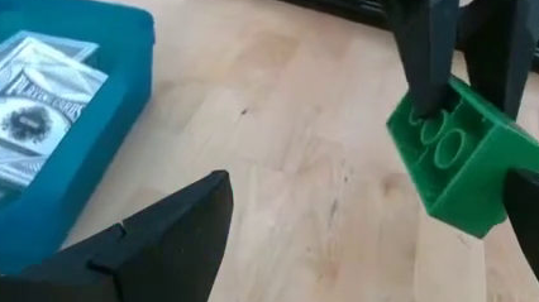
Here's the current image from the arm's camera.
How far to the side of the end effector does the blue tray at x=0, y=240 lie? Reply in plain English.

Seen from the wrist camera, the blue tray at x=0, y=240 is offset from the fingertips by 16.0 centimetres to the left.

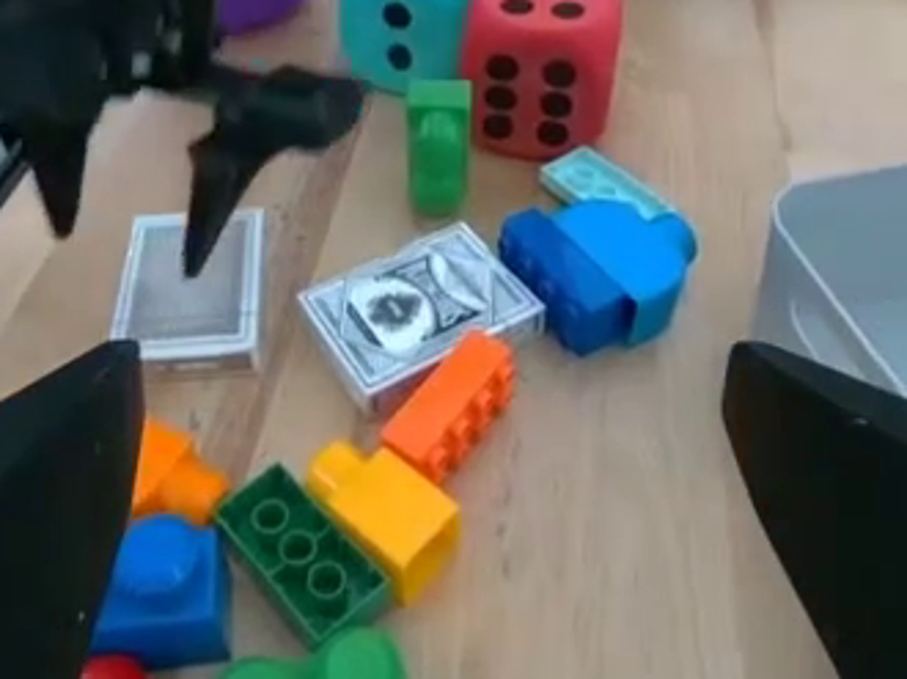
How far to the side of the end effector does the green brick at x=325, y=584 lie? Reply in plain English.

Seen from the wrist camera, the green brick at x=325, y=584 is offset from the fingertips by 2.3 centimetres to the left.

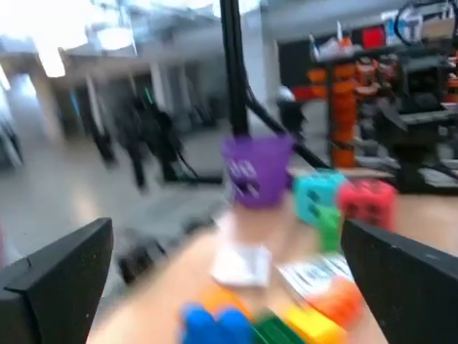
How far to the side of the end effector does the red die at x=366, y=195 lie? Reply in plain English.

Seen from the wrist camera, the red die at x=366, y=195 is offset from the fingertips by 23.5 centimetres to the right.

